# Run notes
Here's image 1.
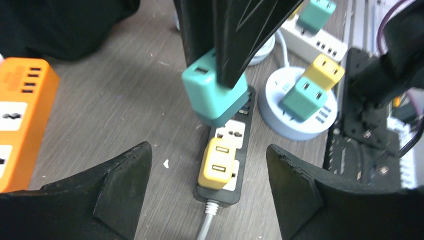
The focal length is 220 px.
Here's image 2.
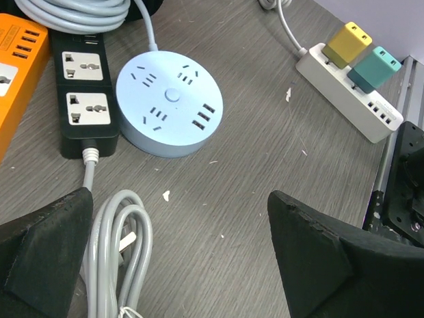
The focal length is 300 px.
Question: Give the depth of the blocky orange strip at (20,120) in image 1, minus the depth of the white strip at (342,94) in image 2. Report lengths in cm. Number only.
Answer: -18

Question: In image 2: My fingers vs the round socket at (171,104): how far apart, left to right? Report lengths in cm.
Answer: 1 left

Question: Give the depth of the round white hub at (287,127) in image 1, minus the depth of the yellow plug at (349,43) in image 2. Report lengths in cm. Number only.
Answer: -10

